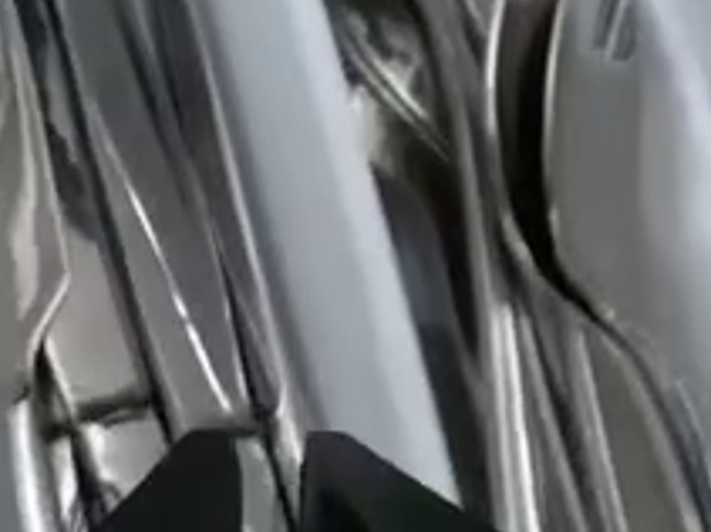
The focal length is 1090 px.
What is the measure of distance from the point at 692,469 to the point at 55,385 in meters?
0.093

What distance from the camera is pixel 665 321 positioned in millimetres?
171

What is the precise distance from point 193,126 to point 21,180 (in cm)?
2.8

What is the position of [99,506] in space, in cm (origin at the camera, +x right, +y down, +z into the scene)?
(-3.3, 3.1, 13.7)

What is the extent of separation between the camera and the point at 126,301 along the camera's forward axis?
15.2cm

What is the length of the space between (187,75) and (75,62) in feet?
0.057

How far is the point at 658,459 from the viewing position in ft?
0.552

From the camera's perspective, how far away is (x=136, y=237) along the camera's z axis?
0.512 ft

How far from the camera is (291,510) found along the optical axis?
0.143m

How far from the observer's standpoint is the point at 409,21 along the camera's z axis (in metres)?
0.184

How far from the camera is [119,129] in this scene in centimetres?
16.2

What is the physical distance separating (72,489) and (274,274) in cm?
4.3

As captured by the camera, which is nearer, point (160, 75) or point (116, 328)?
point (116, 328)

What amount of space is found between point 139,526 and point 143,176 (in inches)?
3.51

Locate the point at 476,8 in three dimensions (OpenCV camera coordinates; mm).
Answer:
(19, -42, 187)

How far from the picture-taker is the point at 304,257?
155mm

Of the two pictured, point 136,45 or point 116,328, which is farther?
point 136,45

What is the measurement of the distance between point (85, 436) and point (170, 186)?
4.1 centimetres

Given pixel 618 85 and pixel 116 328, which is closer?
pixel 116 328

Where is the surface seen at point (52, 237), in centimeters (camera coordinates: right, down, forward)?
(-4.3, -0.4, 15.1)

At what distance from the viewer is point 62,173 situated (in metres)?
0.156
